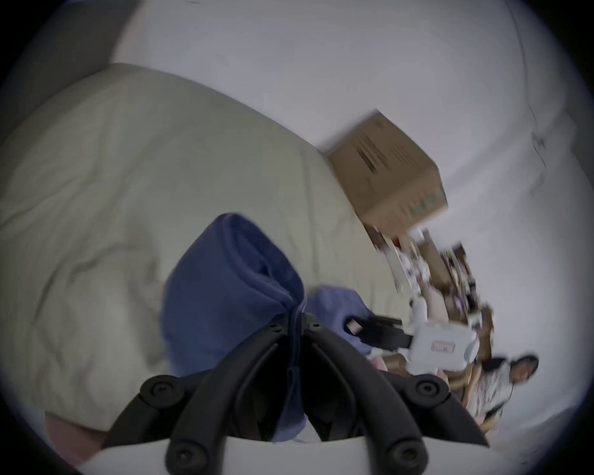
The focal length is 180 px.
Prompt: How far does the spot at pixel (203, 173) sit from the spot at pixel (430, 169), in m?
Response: Best guess: 0.908m.

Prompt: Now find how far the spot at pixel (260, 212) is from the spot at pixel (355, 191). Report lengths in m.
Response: 0.708m or so.

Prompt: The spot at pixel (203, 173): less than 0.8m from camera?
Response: yes

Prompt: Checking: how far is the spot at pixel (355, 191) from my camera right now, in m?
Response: Its depth is about 0.983m.

